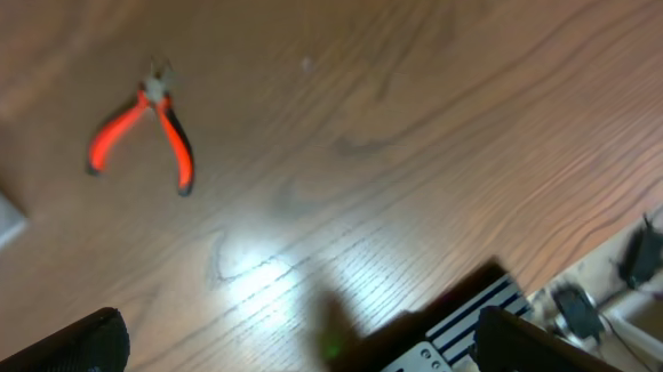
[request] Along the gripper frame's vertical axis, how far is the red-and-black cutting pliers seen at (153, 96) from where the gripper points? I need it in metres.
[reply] up 0.025 metres
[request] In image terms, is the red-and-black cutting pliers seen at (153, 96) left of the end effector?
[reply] yes
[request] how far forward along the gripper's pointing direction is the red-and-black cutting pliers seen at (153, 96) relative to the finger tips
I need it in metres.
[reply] 0.237 metres
